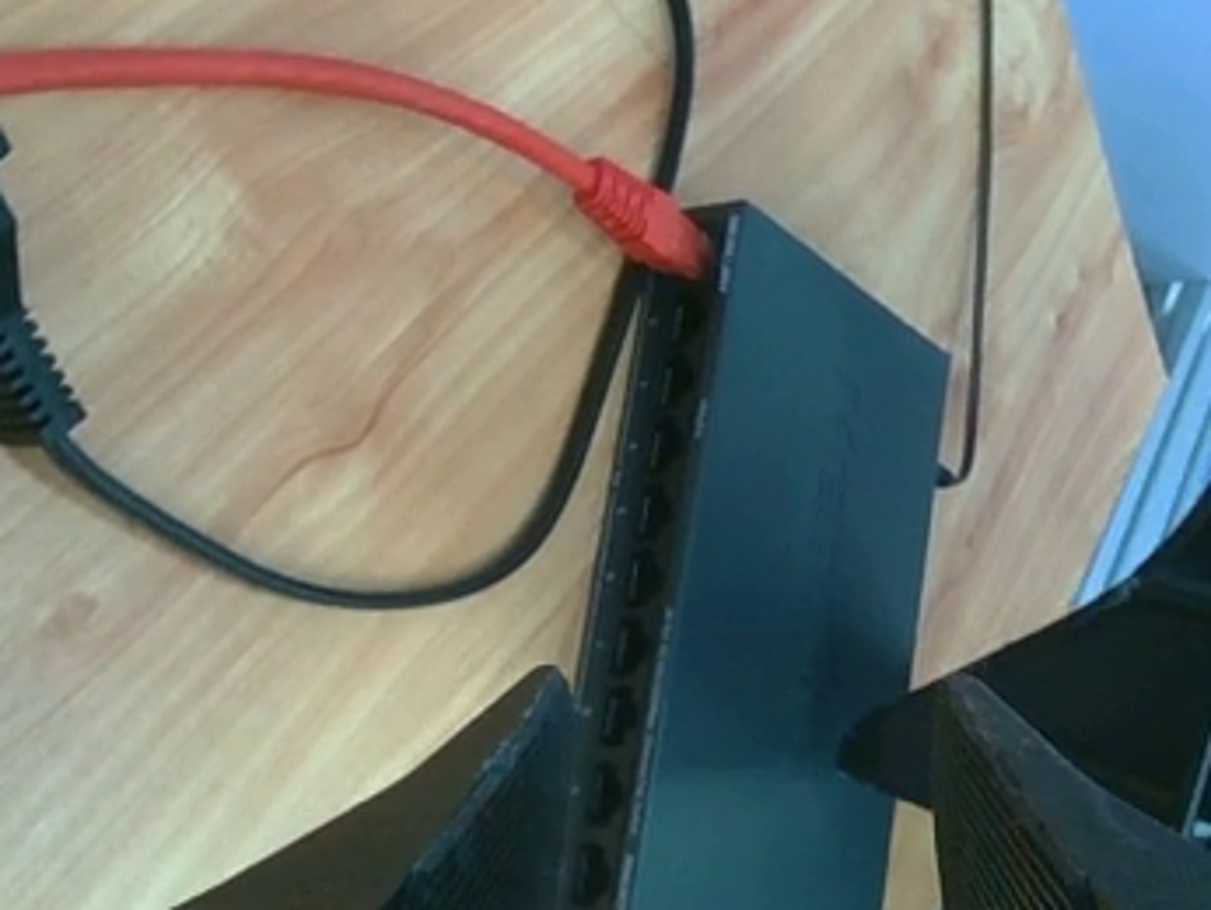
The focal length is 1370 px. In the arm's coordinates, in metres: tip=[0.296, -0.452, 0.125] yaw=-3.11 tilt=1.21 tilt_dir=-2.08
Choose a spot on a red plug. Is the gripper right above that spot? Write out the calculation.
Red plug: pixel (642, 208)
Where the gripper would land: (178, 688)
Gap right in the image: about 0.087 m
Gap up in the image: about 0.096 m
Image right, in the arm's axes = (cos(yaw), sin(yaw)) = (cos(-3.11), sin(-3.11)) = (-1.000, -0.032)
Image up, in the arm's axes = (-sin(yaw), cos(yaw)) = (0.032, -1.000)
Move = gap right * image right + gap up * image up = 0.087 * (-1.000, -0.032) + 0.096 * (0.032, -1.000) = (-0.084, -0.099) m
Goal = tip + move = (0.296, -0.452) + (-0.084, -0.099) = (0.212, -0.551) m
Length of the move = sqrt((-0.084)^2 + (-0.099)^2) = 0.130 m
Lined up (within 0.02 m)? 0.130 >= 0.02, so no
